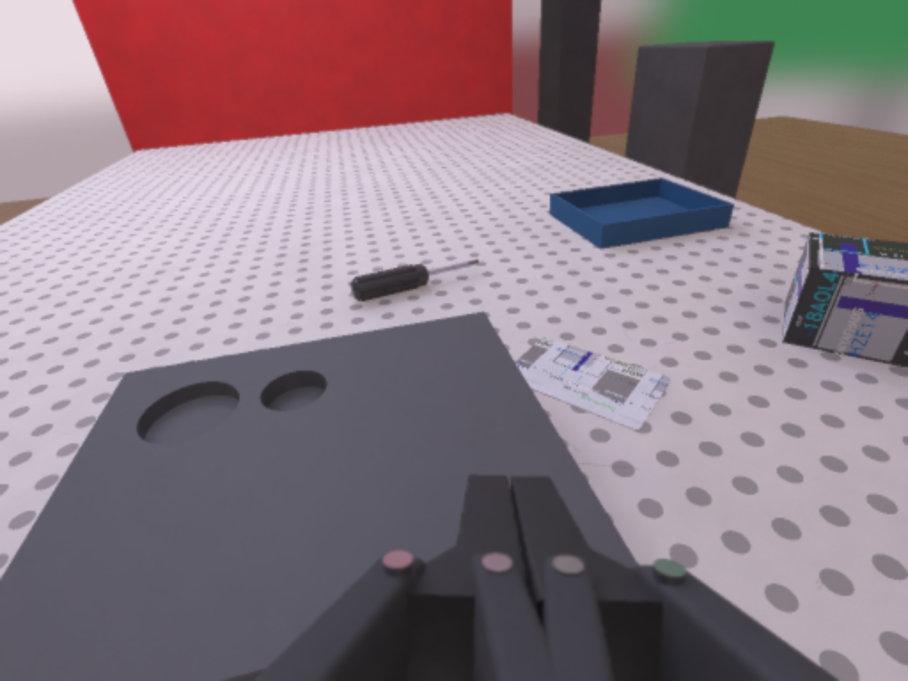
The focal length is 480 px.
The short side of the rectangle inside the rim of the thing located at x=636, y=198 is 11.0 centimetres.
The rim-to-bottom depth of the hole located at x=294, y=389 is 1.0 centimetres.
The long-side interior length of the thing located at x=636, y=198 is 13.7 centimetres.
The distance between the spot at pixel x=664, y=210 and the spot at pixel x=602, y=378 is 32.8 centimetres.
